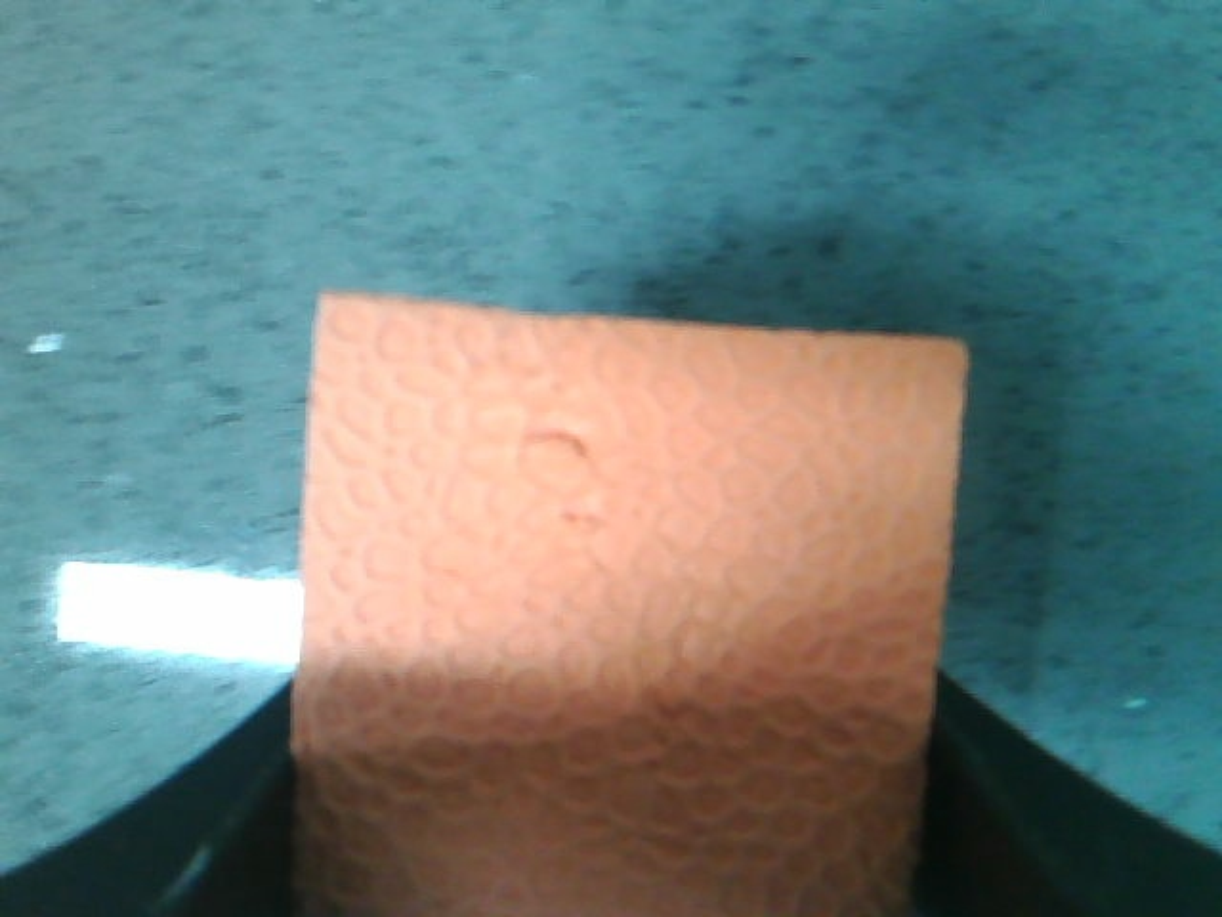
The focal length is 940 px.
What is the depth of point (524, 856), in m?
0.083
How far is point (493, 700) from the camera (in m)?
0.083
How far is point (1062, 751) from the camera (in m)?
0.196
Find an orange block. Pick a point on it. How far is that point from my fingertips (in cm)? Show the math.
Where the fingertips would meet: pixel (628, 694), depth ≈ 11.7 cm
Orange block: pixel (625, 562), depth ≈ 8.4 cm
Forward = object depth − fingertip depth = 8.4 − 11.7 = -3.3 cm
Right of the fingertips ≈ -0.1 cm
Down from the fingertips ≈ -2.1 cm
Distance = √(forward² + right² + down²) = √((-3.3)² + (-0.1)² + (-2.1)²) = 3.9 cm
